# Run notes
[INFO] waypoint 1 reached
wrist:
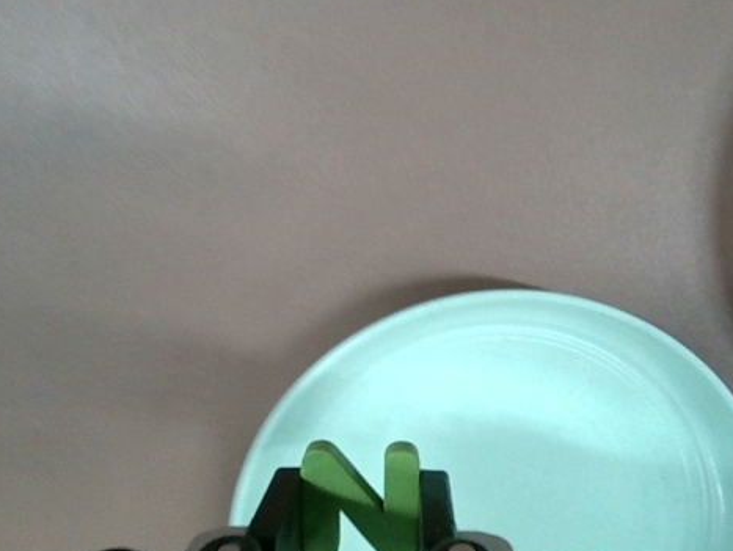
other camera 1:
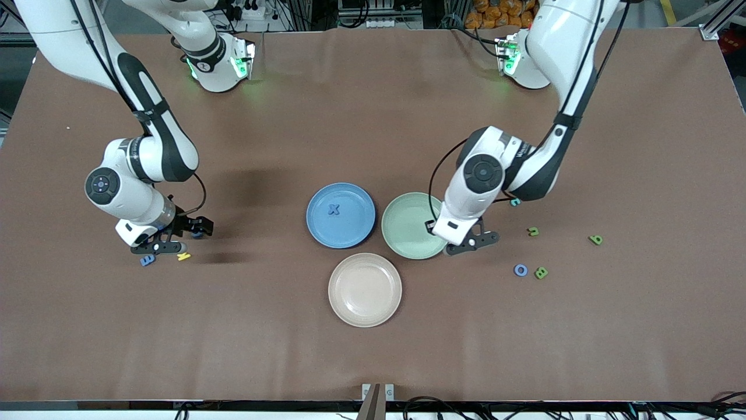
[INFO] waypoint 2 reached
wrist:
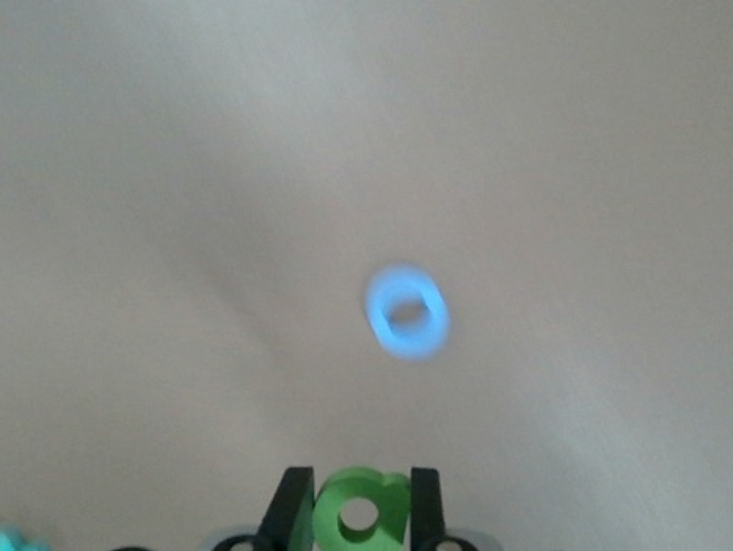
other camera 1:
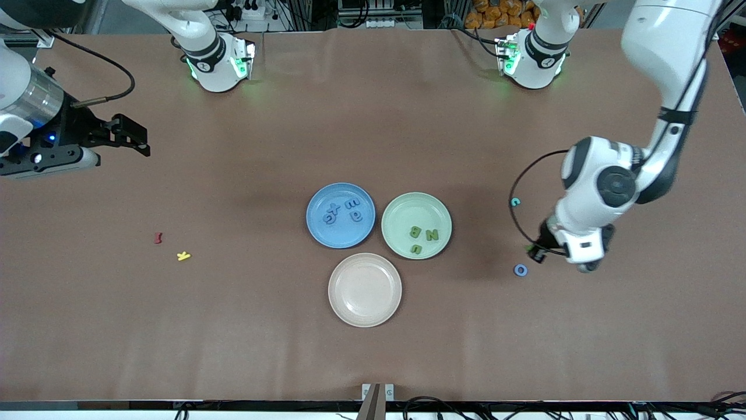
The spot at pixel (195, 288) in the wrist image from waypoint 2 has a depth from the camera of 26.1 cm.
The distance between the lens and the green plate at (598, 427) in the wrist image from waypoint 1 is 22.9 cm.
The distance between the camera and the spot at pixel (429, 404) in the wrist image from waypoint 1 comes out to 23.1 cm.
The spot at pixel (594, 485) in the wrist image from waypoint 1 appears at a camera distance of 23.2 cm.
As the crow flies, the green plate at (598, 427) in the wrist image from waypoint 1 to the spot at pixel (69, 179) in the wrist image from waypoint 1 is 22.4 cm.
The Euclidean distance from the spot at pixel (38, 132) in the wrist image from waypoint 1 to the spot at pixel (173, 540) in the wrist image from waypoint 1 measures 17.0 cm.
